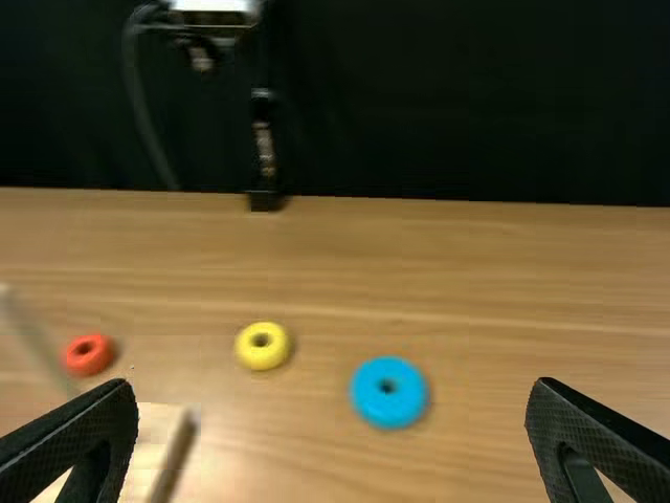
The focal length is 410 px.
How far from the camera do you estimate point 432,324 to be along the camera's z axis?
414 mm

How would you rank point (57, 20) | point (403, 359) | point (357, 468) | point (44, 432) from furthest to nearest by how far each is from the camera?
point (57, 20) → point (403, 359) → point (357, 468) → point (44, 432)

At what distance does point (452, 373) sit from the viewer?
367mm

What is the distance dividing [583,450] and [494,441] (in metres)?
0.280

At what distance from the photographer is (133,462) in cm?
29.9

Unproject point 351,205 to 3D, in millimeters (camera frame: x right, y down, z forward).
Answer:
(33, -69, 595)

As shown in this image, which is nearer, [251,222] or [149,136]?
[251,222]

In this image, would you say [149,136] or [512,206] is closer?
[512,206]

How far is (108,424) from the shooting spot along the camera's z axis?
84mm

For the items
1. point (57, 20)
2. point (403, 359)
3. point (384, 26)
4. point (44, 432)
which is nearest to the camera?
point (44, 432)

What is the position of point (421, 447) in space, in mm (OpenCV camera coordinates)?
(73, 152, 316)

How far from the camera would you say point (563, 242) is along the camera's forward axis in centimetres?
50.3

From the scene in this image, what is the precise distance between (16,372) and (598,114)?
792 millimetres

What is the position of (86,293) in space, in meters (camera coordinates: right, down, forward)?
(-0.286, 0.048, 0.477)

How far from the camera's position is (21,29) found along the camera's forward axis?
632 mm

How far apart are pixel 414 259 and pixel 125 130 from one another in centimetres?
56.3

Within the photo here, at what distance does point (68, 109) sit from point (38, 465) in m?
0.812

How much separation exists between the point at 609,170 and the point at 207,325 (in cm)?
63.9

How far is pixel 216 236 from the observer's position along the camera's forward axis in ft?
1.814

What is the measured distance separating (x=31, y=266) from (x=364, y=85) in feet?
1.728

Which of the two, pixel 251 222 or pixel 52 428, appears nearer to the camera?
pixel 52 428

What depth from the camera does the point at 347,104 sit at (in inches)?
24.98

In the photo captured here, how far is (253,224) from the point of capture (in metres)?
0.571
